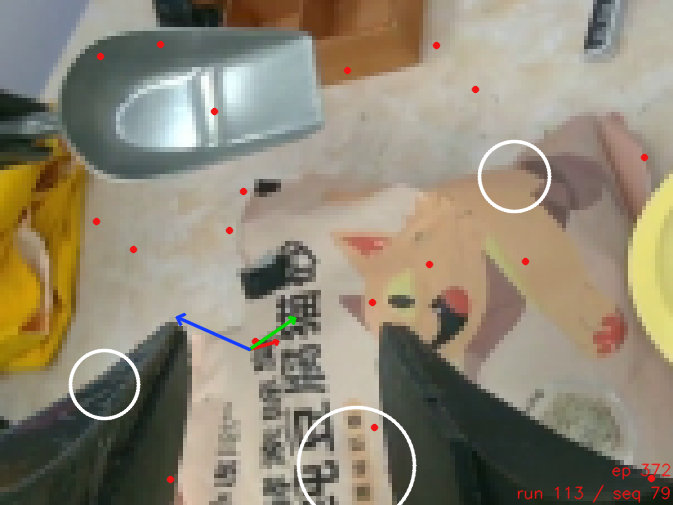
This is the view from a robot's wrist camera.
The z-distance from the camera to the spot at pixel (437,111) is five hundred nineteen millimetres.
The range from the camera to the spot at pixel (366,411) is three hundred sixty-four millimetres.
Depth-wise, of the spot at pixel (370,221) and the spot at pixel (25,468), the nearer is the spot at pixel (25,468).
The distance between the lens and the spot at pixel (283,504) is three hundred sixty-three millimetres.
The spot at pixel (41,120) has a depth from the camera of three hundred sixty-two millimetres.
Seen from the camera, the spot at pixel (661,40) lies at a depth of four hundred fifty-four millimetres.
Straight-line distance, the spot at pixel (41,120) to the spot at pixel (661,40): three hundred eighty-four millimetres.
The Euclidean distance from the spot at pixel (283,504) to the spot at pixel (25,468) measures three hundred ten millimetres.
